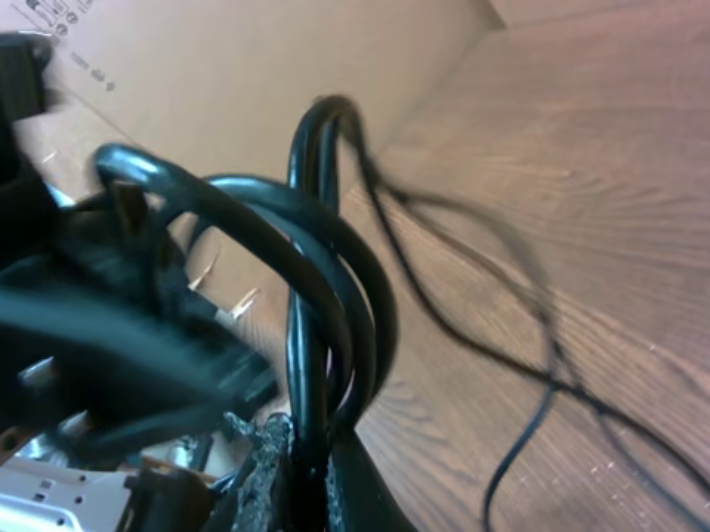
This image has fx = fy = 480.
Which is nearer in depth, the spot at pixel (x=645, y=118) or the spot at pixel (x=227, y=93)?
the spot at pixel (x=645, y=118)

Is the spot at pixel (x=28, y=417) out past 5cm from the camera?
yep

Estimate the distance from the camera to the spot at pixel (x=43, y=28). Use cm.
72.2cm

